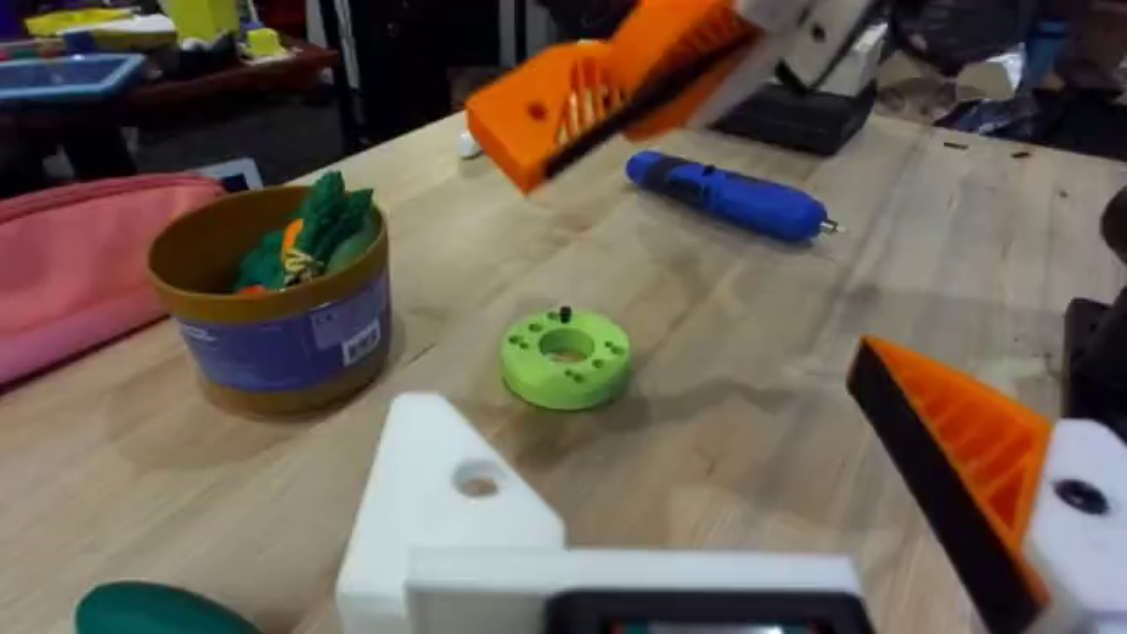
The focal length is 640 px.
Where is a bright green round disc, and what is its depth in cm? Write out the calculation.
Position in the image: (566, 346)
Edge pixels: (500, 358), (629, 358)
Span in the image = 629 − 500 = 129 px
Physical span ≈ 8.4 cm
Depth = focal length × physical span / span in the image = 640 × 8.4 / 129 = 41.7 cm
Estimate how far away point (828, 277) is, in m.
0.541
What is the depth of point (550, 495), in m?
0.355
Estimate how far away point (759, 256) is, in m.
0.570
